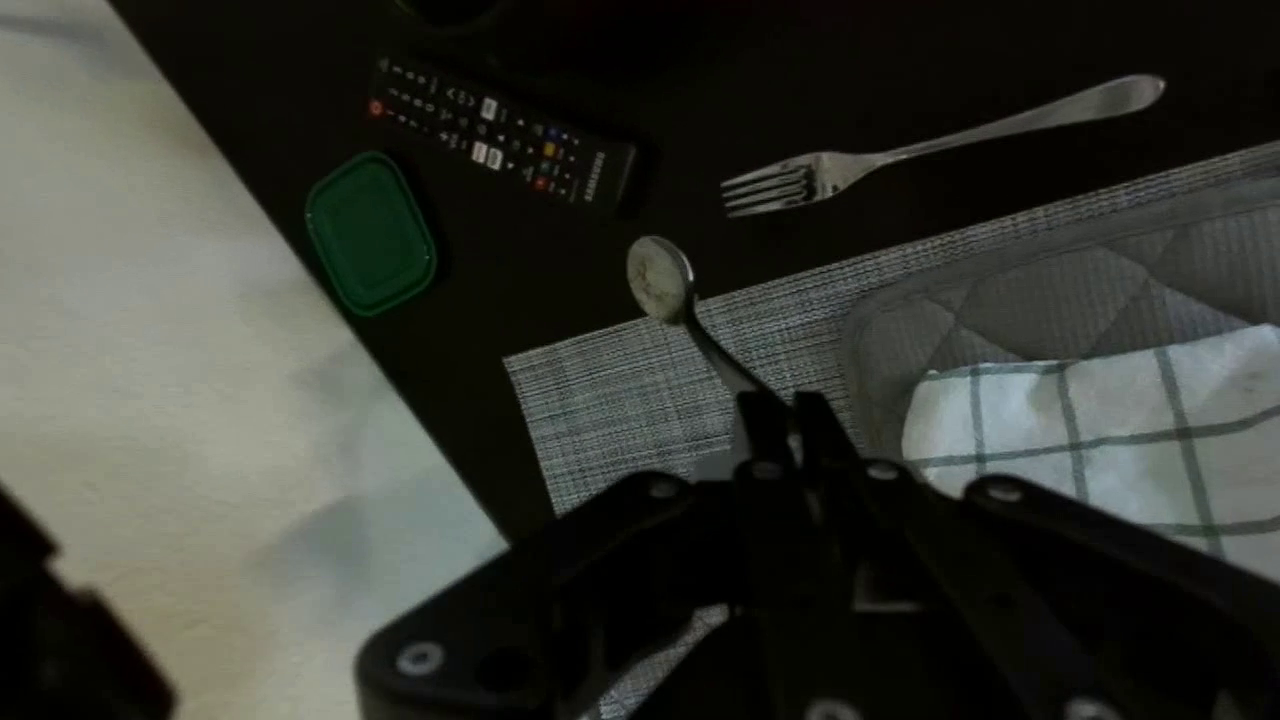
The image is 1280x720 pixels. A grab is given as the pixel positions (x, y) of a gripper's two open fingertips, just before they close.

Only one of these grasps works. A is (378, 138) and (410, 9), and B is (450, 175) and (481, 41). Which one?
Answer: B

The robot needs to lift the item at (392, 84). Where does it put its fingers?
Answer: [[475, 175], [482, 55]]

